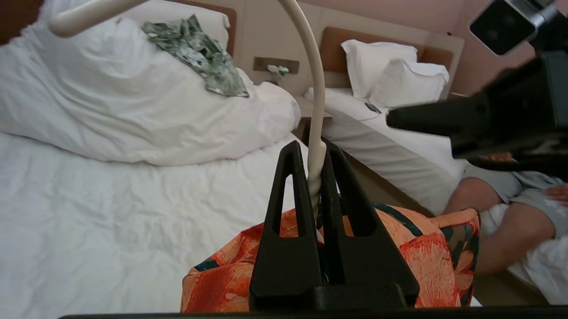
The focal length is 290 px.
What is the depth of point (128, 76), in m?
0.816
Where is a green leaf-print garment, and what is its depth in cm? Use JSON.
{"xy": [199, 53], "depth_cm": 92.0}
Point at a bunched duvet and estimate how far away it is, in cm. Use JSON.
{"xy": [133, 111], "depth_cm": 83.3}
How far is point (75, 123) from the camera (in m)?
0.829
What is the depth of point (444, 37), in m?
2.399
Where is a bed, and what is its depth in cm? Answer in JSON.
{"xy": [89, 212], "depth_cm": 66.5}
